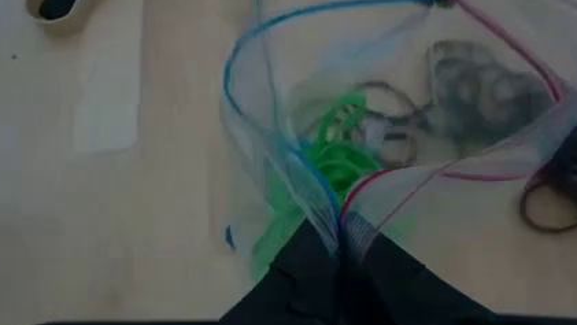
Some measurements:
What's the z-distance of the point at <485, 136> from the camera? about 24.9 centimetres
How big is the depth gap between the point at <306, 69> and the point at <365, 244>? about 20.2 centimetres
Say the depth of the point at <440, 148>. about 24.9 centimetres
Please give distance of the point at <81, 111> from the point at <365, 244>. about 25.6 centimetres
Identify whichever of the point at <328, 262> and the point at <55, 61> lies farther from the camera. the point at <55, 61>
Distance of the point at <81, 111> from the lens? about 28.7 centimetres
